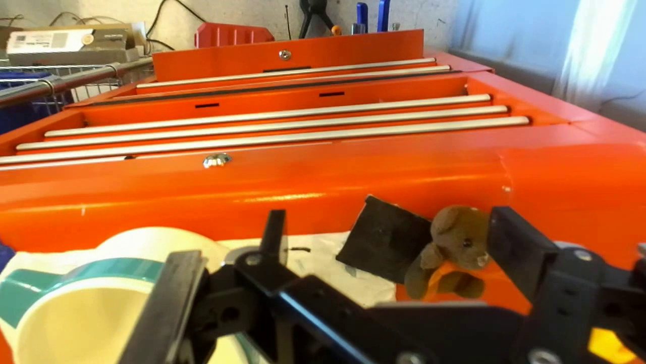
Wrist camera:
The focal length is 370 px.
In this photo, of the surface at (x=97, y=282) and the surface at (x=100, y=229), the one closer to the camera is the surface at (x=97, y=282).
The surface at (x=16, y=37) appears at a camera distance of thirty-eight inches.
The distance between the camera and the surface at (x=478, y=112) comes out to sixteen inches.
